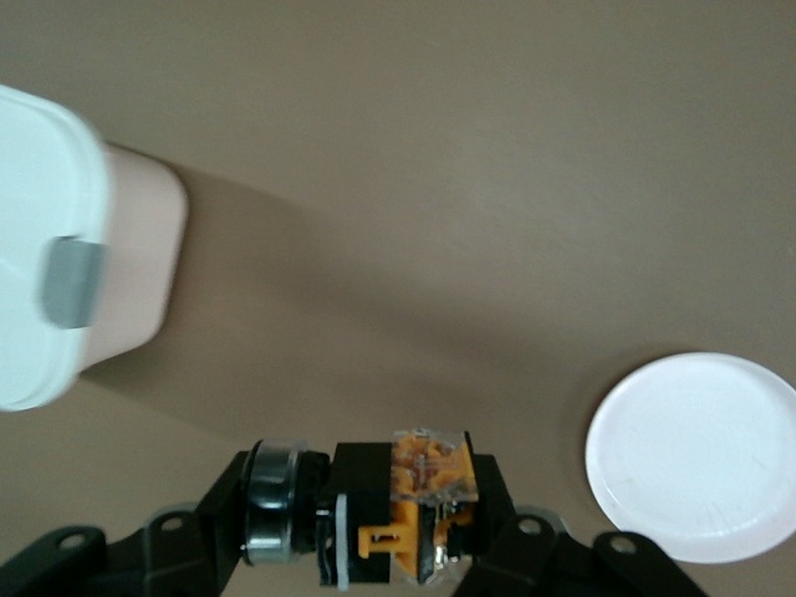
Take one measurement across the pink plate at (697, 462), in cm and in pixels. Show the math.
Actual span ~ 18.5 cm
Opposite edges: (690, 353), (690, 562)
Span in pixels = 562 - 353 = 209 px
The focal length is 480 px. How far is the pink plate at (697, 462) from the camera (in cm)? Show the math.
Distance = focal length * actual span / span in pixels = 480 * 18.5 / 209 = 42.5 cm
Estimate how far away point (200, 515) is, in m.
0.118
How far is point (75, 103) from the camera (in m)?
0.491
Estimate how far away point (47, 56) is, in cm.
49.1
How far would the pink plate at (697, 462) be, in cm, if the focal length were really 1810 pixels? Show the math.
Distance = focal length * actual span / span in pixels = 1810 * 18.5 / 209 = 160.2 cm
